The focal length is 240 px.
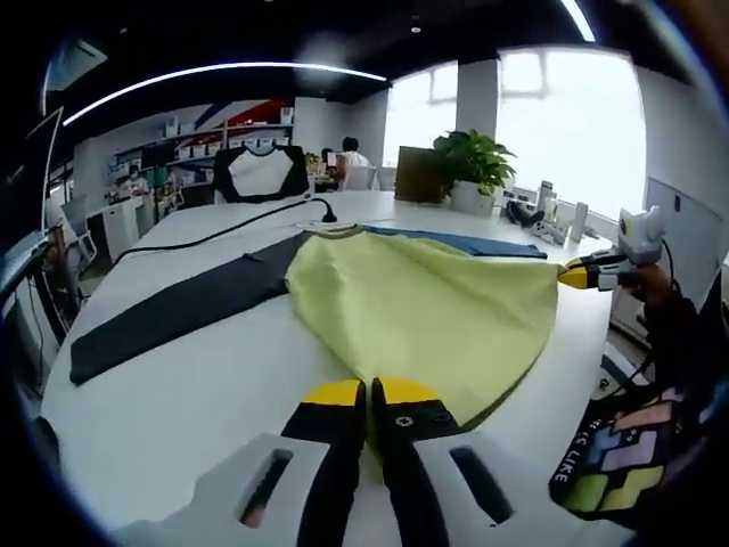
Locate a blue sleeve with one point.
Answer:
(456, 242)

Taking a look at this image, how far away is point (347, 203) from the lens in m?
0.85

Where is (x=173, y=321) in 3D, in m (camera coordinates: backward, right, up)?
(-0.183, -0.209, -0.054)

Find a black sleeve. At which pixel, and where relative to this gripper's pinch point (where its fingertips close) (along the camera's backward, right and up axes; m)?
(171, 308), offset (-0.077, -0.231, 0.007)

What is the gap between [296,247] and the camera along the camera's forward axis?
0.39 meters

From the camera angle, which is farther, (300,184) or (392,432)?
(300,184)

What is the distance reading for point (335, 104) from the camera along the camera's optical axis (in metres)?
4.51

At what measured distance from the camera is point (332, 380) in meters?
0.16

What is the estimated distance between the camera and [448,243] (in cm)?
47.9

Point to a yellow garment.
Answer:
(422, 308)

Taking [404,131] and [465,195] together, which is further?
[404,131]

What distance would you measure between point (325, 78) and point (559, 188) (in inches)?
173.02

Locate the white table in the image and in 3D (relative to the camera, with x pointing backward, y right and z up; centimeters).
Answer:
[194, 399], at (-11.8, -12.9, -9.3)

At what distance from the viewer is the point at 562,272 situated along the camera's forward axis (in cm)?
27.0

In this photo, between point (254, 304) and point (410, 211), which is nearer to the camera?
point (254, 304)

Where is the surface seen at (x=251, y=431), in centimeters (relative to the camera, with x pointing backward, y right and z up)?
(-11.1, -7.6, -10.1)

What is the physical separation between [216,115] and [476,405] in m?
5.81

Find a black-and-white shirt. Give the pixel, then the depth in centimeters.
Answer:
(262, 173), 99.4 centimeters

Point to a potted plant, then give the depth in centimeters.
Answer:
(469,160), 82.2 centimeters

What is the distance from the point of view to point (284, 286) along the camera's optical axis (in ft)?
0.89

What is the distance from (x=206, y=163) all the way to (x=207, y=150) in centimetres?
26.4

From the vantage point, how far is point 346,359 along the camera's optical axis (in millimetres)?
165

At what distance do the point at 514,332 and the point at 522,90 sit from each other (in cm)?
294.9
